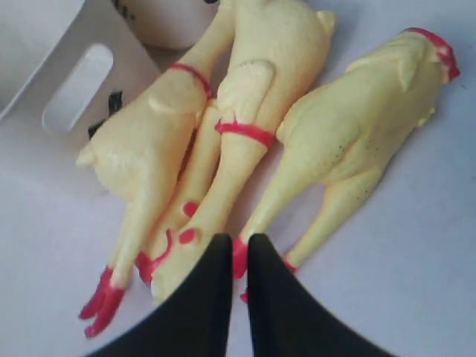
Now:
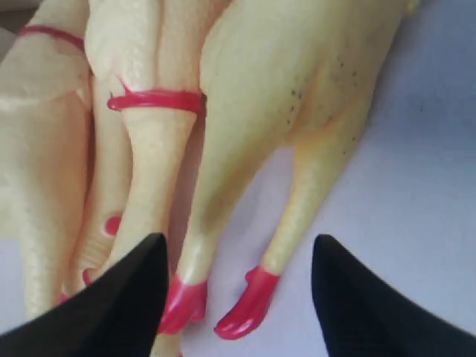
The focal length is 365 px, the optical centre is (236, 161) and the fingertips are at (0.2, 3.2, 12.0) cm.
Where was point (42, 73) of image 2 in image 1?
[182, 95]
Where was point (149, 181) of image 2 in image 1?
[226, 182]
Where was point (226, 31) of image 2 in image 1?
[311, 102]
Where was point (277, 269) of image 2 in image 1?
[295, 263]
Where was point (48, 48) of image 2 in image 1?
[189, 81]
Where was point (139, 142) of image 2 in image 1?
[229, 155]
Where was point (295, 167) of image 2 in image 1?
[324, 199]
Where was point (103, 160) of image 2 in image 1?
[195, 163]
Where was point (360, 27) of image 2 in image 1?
[386, 123]
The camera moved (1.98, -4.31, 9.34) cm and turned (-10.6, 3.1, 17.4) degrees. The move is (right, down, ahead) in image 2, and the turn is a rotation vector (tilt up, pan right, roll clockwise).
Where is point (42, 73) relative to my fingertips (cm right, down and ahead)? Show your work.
Same point in image 1: (182, 95)
Lens distortion: small
Without the rotation = (182, 95) rotated by (10.6, -3.1, -17.4) degrees = (130, 46)
Disparity in x = 130 - 42 = 88 px
Pixels from centre = 130 - 236 = -106 px
Depth = (focal length × move right - pixels from centre × move ahead) / disparity = (365 × 1.98 - (-106) × 9.34) / 88 = (722.7 - (-990.04)) / 88 = 1712.74 / 88 = 19.5 cm
Right of the camera = (x - centre x) × depth / focal length = (42 - 236) × 19.5 / 365 = -10.4 cm
Down from the camera = (y - centre y) × depth / focal length = (73 - 161) × 19.5 / 365 = -4.7 cm
Offset = (right, down, depth) - fingertips = (-10.4, -4.7, 19.5) - (0.2, 3.2, 12.0) = (-10.6, -7.9, 7.5) cm
Would the fingertips close on that exact spot? no
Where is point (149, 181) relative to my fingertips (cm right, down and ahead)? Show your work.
Same point in image 1: (226, 182)
Lens distortion: small
Without the rotation = (226, 182) rotated by (10.6, -3.1, -17.4) degrees = (203, 120)
Disparity in y = 120 - 181 = -61 px
Pixels from centre = 120 - 161 = -41 px
Depth = (focal length × move down - pixels from centre × move ahead) / disparity = (365 × (-4.31) - (-41) × 9.34) / (-61) = (-1573.15 - (-382.94)) / (-61) = -1190.21 / (-61) = 19.5 cm
Right of the camera = (x - centre x) × depth / focal length = (149 - 236) × 19.5 / 365 = -4.6 cm
Down from the camera = (y - centre y) × depth / focal length = (181 - 161) × 19.5 / 365 = 1.1 cm
Offset = (right, down, depth) - fingertips = (-4.6, 1.1, 19.5) - (0.2, 3.2, 12.0) = (-4.8, -2.1, 7.5) cm
Would the fingertips close on that exact spot? no
